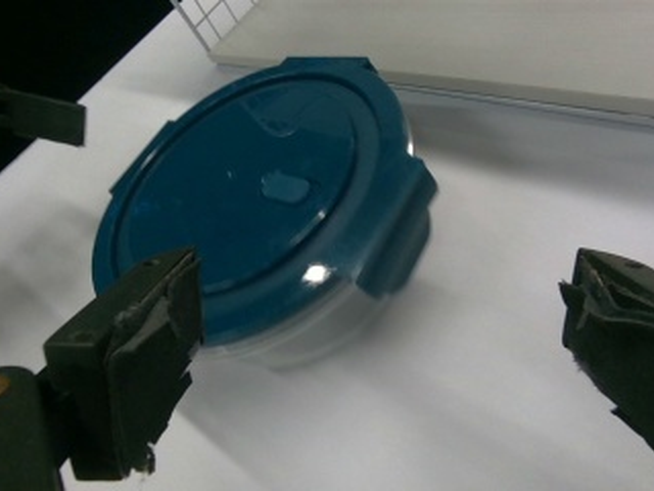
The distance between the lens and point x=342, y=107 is 18.3 cm.
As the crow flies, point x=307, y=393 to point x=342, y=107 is 12.4 cm.
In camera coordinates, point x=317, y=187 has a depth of 16.3 cm.
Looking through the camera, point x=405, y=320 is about 19.6 cm away.
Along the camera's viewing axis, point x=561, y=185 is 20.0 cm out.
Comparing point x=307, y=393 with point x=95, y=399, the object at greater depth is point x=307, y=393.
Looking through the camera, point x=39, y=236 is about 35.9 cm away.
